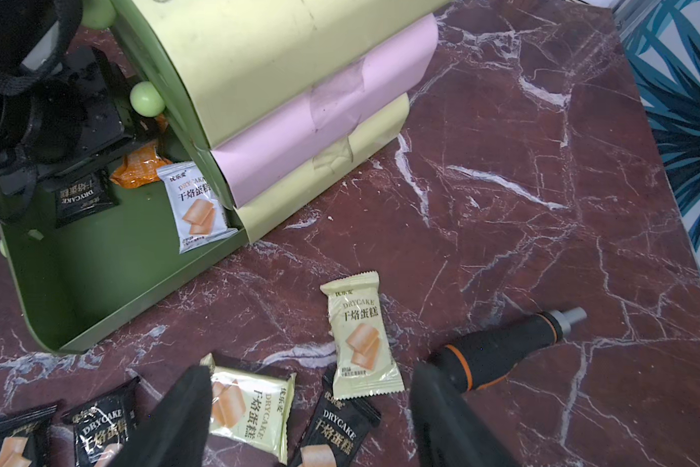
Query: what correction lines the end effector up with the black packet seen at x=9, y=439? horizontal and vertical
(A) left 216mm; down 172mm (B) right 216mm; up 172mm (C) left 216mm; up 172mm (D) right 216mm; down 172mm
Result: A
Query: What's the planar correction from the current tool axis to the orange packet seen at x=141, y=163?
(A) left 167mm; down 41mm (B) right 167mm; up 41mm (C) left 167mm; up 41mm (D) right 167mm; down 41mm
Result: A
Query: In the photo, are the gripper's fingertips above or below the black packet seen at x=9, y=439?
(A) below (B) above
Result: B
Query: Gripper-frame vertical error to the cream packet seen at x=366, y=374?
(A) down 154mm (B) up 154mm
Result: A
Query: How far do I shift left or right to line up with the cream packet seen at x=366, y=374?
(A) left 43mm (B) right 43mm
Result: B
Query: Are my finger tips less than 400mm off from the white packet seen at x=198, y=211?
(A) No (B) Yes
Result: B
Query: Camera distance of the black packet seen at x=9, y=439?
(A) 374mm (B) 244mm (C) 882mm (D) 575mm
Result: B
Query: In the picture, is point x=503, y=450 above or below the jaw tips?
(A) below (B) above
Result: A
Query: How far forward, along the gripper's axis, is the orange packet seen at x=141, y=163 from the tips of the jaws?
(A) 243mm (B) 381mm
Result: A
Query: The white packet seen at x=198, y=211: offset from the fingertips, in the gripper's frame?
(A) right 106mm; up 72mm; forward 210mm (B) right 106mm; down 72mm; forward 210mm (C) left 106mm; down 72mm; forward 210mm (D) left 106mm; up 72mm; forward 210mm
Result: C
